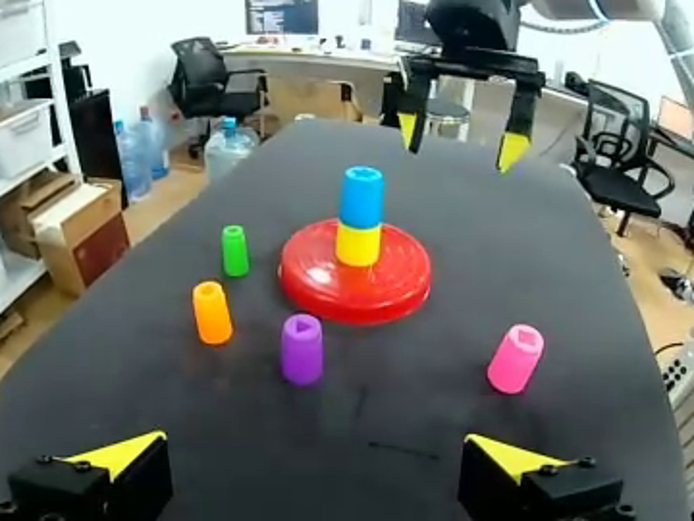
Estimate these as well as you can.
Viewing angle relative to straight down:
56°
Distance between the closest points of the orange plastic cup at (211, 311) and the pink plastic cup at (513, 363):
24 centimeters
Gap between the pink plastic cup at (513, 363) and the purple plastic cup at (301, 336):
15 centimeters
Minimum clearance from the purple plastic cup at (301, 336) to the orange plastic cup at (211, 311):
7 centimeters
